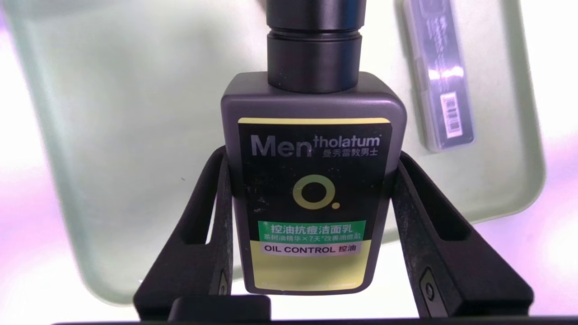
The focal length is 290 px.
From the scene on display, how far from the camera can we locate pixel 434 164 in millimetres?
247

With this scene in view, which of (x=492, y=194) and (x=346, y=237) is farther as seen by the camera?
(x=492, y=194)

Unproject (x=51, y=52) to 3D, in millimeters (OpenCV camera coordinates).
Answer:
(-181, -86, 220)

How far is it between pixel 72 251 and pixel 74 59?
5.95 inches

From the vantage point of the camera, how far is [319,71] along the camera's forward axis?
103mm

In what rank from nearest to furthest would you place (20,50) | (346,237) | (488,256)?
(488,256) → (346,237) → (20,50)

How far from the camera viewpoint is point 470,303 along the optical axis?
0.069 metres

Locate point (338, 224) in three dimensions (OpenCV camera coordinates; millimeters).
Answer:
(22, 26, 126)

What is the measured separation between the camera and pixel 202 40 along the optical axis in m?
0.228

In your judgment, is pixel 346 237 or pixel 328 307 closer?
pixel 346 237

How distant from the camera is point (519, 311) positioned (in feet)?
0.230

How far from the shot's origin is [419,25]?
231 mm

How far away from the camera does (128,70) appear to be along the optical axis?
0.225 meters

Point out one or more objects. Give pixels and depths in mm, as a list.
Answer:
- dark Mentholatum face-wash tube (311, 189): 117 mm

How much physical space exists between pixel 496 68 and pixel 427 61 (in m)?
0.069

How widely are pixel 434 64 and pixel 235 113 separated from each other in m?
0.192

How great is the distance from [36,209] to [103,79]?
0.116 m

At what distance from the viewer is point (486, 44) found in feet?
0.804
